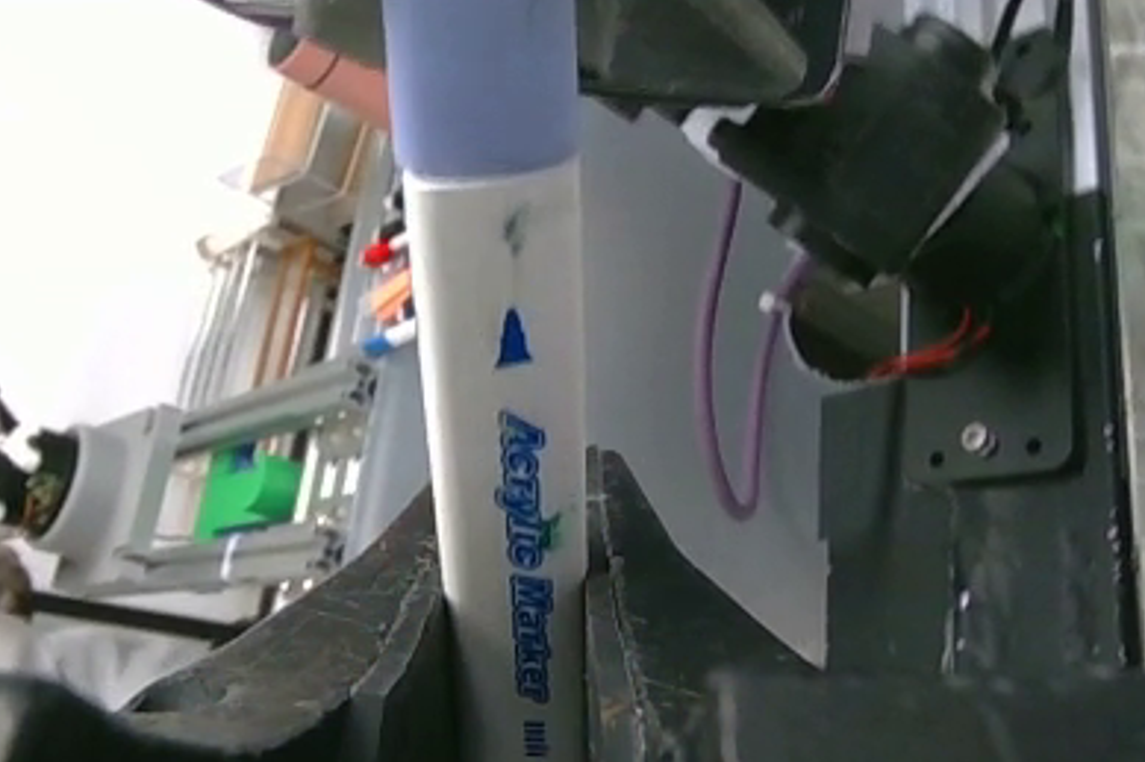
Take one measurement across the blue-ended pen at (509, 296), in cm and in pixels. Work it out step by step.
Real size ≈ 1.3 cm
Opposite edges: (417, 300), (579, 293)
Size in pixels = √((579 - 417)² + (300 - 293)²) = 162 px
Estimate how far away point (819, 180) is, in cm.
37.9
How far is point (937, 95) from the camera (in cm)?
37.0
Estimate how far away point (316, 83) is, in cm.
82.1
